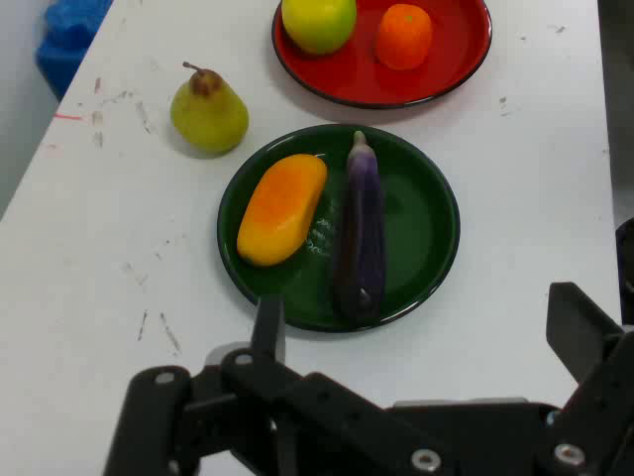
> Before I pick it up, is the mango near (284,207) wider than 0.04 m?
yes
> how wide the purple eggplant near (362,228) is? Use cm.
That'd be about 4.0 cm.
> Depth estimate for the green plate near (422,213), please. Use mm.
575 mm.
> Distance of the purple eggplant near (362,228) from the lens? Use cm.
The depth is 52.5 cm.
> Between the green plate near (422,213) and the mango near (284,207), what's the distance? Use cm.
roughly 13.6 cm
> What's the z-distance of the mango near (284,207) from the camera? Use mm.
About 535 mm from the camera.
